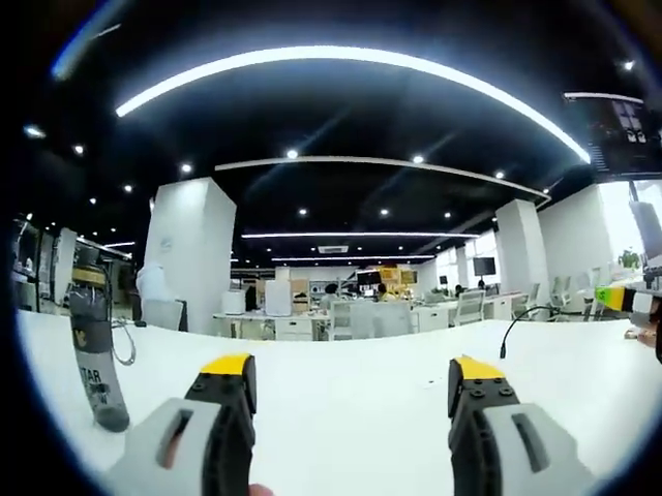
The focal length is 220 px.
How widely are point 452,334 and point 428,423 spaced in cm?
73.2

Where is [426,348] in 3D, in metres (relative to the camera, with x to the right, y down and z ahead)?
(0.289, 0.345, 0.711)

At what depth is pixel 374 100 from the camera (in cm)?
200.4

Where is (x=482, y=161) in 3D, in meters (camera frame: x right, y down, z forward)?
(2.224, -1.531, 2.873)

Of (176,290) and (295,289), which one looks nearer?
(176,290)

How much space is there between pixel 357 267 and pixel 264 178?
10.865 feet

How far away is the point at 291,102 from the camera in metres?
1.972

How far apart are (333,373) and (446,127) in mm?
2983

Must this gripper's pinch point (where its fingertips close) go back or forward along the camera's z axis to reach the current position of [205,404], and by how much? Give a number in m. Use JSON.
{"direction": "back", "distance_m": 0.058}

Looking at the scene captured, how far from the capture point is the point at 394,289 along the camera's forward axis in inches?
108.61

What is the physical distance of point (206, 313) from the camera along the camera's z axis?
2.317 m

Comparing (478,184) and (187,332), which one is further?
(478,184)

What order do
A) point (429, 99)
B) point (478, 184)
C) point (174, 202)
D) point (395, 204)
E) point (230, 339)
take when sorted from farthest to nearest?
point (395, 204), point (478, 184), point (174, 202), point (429, 99), point (230, 339)

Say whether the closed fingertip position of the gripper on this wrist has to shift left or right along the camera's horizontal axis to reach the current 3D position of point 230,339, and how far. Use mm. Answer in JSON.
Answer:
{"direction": "left", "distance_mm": 586}

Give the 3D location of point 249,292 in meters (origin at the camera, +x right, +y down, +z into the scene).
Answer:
(-1.506, 0.593, 3.087)

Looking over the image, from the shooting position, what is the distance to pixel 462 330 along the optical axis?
938mm

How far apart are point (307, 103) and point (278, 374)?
2541mm

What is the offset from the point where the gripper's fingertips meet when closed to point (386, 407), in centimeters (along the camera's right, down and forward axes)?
(7.4, 23.5, 20.5)

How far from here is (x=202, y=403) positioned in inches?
2.62

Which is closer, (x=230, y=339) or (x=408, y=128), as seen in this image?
(x=230, y=339)

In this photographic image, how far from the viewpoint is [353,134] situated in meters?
2.571

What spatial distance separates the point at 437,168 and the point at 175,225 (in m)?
3.758

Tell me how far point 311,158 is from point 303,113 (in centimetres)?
63.5

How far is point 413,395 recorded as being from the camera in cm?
36.5

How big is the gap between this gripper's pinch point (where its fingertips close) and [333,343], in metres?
0.883

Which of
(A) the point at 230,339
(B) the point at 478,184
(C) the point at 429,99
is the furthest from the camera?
(B) the point at 478,184

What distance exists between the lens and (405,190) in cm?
395.7
